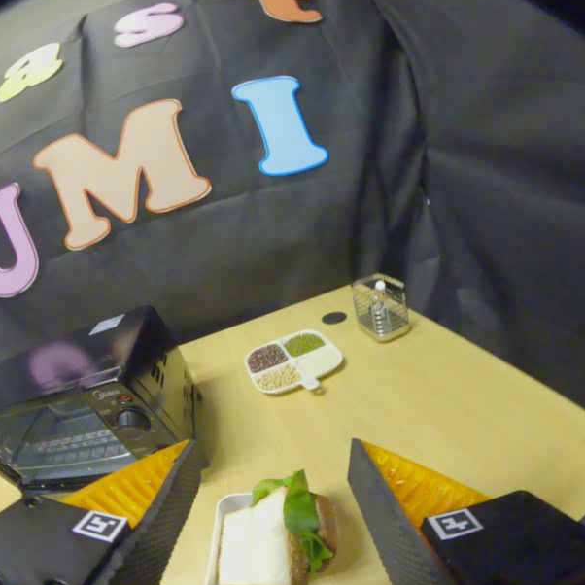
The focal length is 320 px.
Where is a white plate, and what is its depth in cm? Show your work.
Location: (320, 360)
Edges: (251, 380), (336, 347)
Apparent span = √((336 − 251)² + (380 − 347)²) = 91 px
Physical span ≈ 15.7 cm
Depth = focal length × physical span ÷ apparent span = 320 × 15.7 ÷ 91 = 55.2 cm
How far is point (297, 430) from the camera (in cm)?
39.7
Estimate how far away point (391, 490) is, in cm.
9.1
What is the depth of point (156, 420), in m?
0.299
